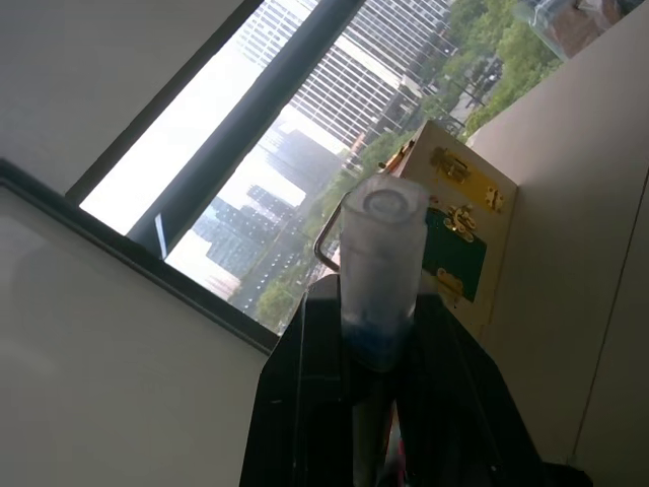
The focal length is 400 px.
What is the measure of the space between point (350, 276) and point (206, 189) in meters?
0.753

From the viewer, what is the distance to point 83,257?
0.555m

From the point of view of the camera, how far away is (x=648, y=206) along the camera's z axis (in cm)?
27.5

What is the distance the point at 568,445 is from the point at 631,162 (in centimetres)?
22.7

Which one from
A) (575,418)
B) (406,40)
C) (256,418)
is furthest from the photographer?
(406,40)

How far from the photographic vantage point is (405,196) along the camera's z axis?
0.063 metres

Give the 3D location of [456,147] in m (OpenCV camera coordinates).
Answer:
(0.139, -0.103, 0.418)

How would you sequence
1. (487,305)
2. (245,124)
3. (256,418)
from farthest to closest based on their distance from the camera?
(245,124) → (487,305) → (256,418)

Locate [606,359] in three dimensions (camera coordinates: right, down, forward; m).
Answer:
(0.168, 0.068, 0.235)

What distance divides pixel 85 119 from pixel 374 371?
618mm

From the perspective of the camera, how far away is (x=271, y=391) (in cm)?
6.1

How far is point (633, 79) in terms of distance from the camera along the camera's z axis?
376mm

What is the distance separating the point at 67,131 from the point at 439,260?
51.7cm

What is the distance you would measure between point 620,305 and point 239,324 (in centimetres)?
49.6

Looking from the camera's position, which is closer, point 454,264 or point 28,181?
point 454,264

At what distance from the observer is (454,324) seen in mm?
71

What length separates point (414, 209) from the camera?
6.1 centimetres

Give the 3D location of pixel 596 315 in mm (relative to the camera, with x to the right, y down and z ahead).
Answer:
(180, 46, 261)

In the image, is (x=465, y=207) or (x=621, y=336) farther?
(x=465, y=207)

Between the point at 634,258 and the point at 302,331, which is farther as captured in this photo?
the point at 634,258

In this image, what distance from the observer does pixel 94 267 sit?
0.559 m

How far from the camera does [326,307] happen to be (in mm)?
73

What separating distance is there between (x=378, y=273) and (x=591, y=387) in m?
0.239
